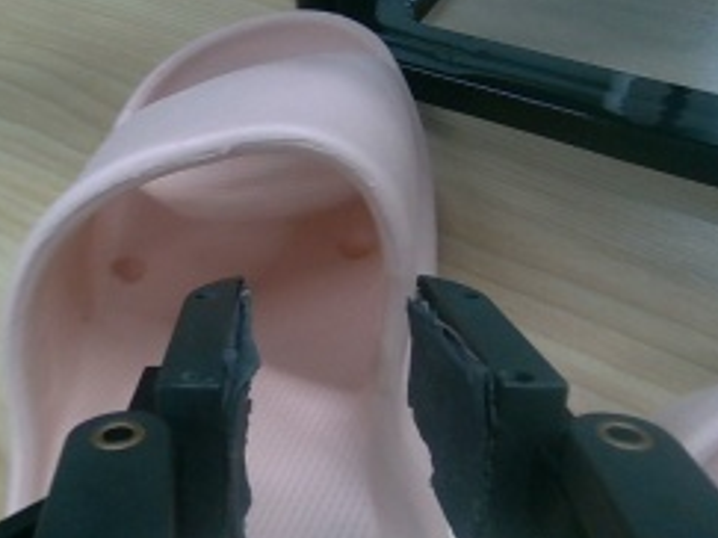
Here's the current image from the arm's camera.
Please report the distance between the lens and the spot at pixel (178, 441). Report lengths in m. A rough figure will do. 0.07 m.
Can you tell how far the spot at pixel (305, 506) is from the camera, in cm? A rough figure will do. Roughly 15 cm.
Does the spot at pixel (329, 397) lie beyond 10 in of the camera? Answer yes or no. no
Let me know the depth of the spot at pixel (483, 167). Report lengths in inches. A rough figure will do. That's 9 in.
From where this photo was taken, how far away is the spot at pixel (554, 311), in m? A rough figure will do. It's 0.19 m away.
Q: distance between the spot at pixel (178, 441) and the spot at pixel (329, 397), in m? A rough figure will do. Estimated: 0.10 m.
